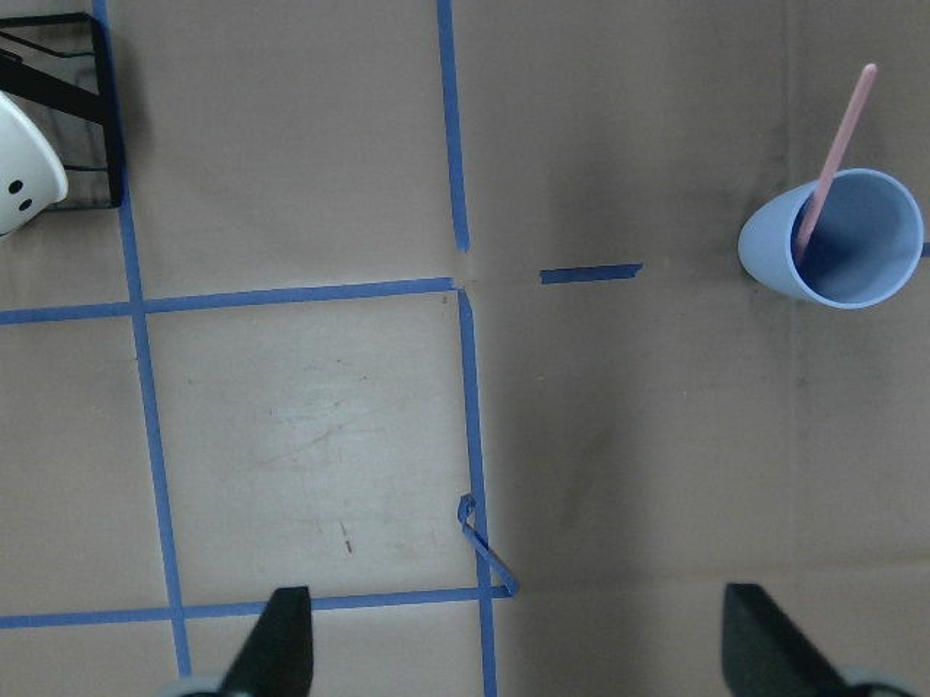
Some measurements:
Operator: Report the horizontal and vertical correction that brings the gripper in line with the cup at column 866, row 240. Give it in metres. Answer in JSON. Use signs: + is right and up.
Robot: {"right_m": 0.237, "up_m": 0.099}
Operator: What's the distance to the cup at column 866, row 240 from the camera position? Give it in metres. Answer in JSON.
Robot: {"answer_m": 0.421}
